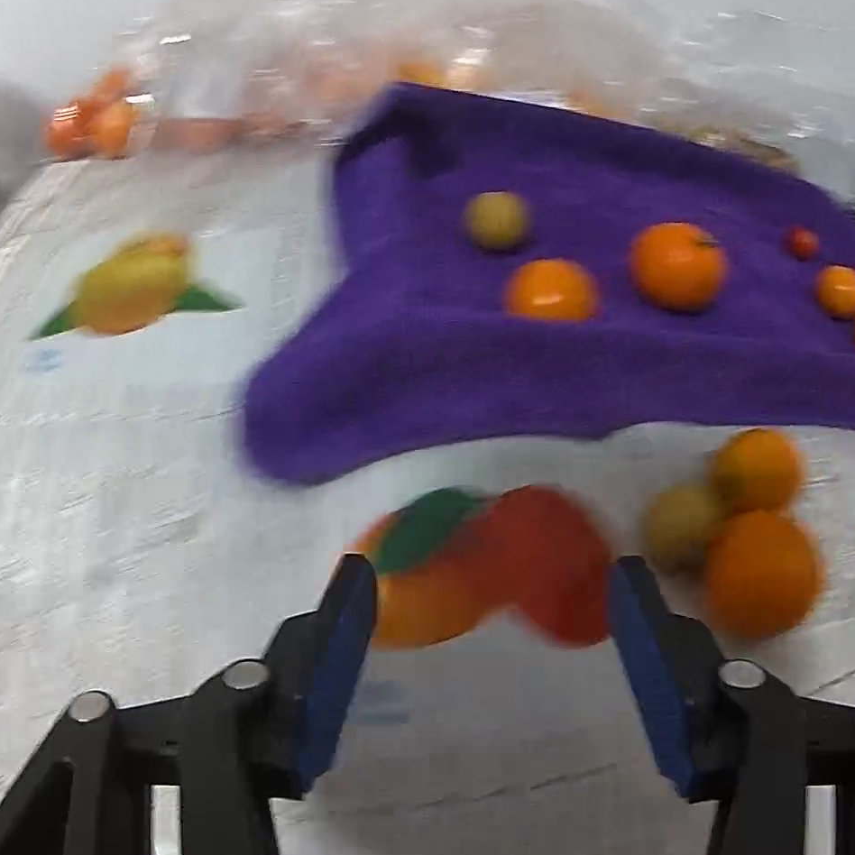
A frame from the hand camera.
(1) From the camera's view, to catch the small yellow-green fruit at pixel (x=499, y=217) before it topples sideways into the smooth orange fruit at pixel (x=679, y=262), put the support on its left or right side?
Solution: right
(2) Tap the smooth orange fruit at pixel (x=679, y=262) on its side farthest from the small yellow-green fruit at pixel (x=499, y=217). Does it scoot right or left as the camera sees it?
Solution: left
